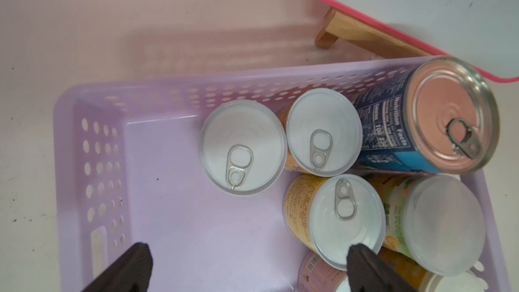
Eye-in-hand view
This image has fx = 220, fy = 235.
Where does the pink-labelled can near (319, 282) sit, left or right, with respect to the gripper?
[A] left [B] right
[B]

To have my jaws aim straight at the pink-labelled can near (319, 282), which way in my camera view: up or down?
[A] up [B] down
[B]

